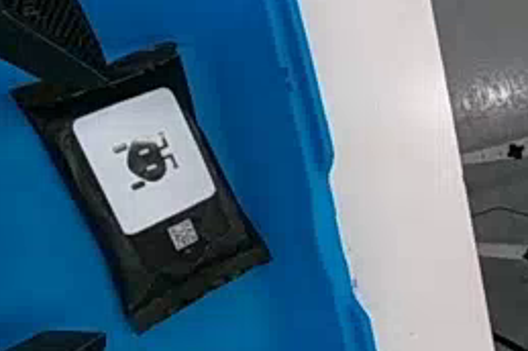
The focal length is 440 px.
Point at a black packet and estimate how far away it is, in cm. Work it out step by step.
Position in the image: (178, 254)
Opposite edges: (83, 208), (207, 143)
Apparent span = √((207 − 83)² + (208 − 143)²) = 140 px
Physical span ≈ 7.7 cm
Depth = focal length × physical span / apparent span = 440 × 7.7 / 140 = 24.2 cm
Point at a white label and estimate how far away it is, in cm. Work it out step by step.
Position in the image: (137, 141)
Opposite edges: (118, 102), (172, 214)
Apparent span = √((172 − 118)² + (214 − 102)²) = 124 px
Physical span ≈ 6.7 cm
Depth = focal length × physical span / apparent span = 440 × 6.7 / 124 = 23.8 cm
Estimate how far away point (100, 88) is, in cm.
23.3
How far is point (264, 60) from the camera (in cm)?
23.9
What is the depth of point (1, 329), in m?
0.224
